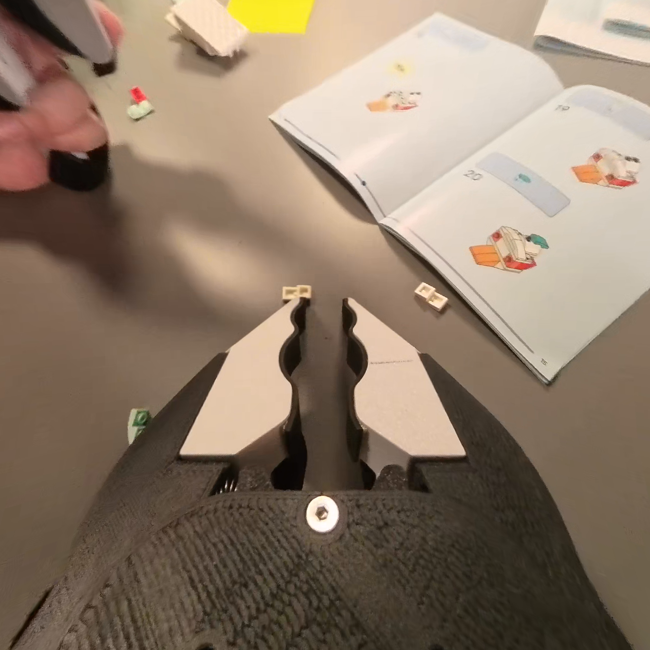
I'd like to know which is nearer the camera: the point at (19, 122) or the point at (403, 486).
The point at (403, 486).
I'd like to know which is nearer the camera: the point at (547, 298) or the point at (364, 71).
The point at (547, 298).
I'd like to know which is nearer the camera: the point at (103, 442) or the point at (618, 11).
The point at (103, 442).
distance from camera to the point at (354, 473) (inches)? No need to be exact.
5 inches.
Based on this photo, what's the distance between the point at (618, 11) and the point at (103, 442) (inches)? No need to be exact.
18 inches.
